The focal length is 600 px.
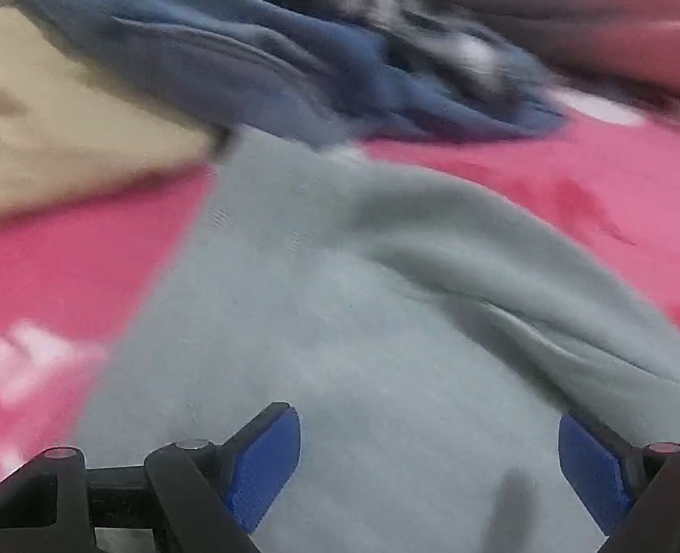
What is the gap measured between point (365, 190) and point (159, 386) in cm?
12.4

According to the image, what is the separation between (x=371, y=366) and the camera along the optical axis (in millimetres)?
197

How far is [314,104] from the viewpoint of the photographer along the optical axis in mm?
316

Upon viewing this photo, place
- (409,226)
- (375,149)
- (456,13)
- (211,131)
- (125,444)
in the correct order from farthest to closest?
1. (456,13)
2. (375,149)
3. (211,131)
4. (409,226)
5. (125,444)

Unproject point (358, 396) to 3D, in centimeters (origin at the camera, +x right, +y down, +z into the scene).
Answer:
(0.5, 3.7, 18.6)

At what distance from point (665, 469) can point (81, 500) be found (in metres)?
0.093

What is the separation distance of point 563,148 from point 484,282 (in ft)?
0.776

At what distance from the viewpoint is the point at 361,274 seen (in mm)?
232

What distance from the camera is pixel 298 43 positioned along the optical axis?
0.296m

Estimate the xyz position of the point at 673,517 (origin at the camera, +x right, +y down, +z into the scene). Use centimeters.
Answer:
(4.6, 3.4, 7.1)

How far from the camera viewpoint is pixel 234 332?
193 mm

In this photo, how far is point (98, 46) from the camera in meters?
0.265

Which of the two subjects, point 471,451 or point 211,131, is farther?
point 211,131

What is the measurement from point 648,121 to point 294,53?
0.368 metres

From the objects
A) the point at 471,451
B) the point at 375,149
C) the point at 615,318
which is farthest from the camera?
the point at 375,149

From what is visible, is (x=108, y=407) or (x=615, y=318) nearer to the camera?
(x=108, y=407)

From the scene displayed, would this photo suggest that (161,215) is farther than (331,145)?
No

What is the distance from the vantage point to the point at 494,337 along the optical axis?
0.214 m

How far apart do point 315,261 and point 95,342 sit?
0.089m

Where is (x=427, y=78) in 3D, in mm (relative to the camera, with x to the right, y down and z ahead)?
(55, -129, 376)

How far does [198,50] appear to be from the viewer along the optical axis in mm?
269

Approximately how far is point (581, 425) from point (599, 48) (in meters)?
0.484

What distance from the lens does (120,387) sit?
157mm
